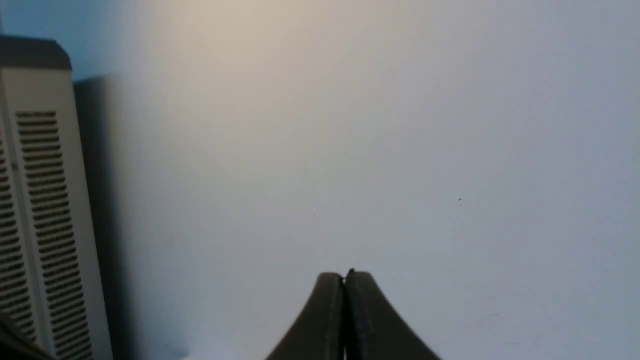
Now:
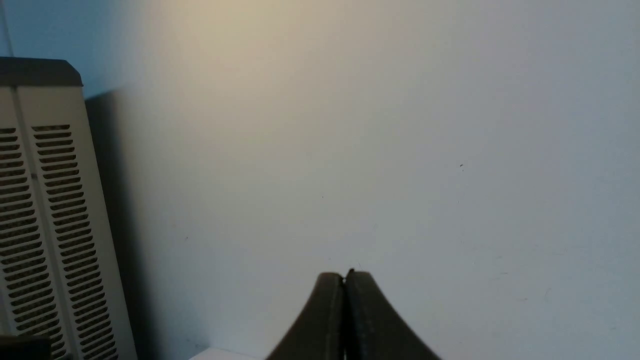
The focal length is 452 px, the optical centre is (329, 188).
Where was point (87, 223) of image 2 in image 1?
[68, 218]
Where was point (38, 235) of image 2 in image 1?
[16, 231]
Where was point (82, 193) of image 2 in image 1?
[65, 186]
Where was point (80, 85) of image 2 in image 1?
[69, 68]
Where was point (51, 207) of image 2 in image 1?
[31, 200]
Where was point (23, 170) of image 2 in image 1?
[3, 159]
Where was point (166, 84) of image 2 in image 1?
[161, 79]
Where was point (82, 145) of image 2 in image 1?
[67, 134]
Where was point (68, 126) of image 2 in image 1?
[54, 113]
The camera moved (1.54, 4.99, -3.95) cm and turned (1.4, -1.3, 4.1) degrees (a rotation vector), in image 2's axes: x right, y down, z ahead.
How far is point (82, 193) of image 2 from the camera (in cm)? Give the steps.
Same point in image 1: (65, 186)
Lens distortion: small
Corrected for the turn = (65, 186) rotated by (-1.4, 1.3, -4.1) degrees = (79, 215)
Disparity in y = 215 - 193 = 22 px
Pixels from centre = 215 - 188 = 27 px
Depth = (focal length · move down - pixels from centre · move ahead) / disparity = (452 · 4.99 - 27 · (-3.95)) / 22 = (2255.48 - (-106.65)) / 22 = 2362.13 / 22 = 107.4 cm
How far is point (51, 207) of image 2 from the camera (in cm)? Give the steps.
Same point in image 1: (31, 200)
Lens distortion: small
Corrected for the turn = (31, 200) rotated by (-1.4, 1.3, -4.1) degrees = (47, 231)
Disparity in y = 231 - 207 = 24 px
Pixels from centre = 231 - 188 = 43 px
Depth = (focal length · move down - pixels from centre · move ahead) / disparity = (452 · 4.99 - 43 · (-3.95)) / 24 = (2255.48 - (-169.85)) / 24 = 2425.33 / 24 = 101.1 cm
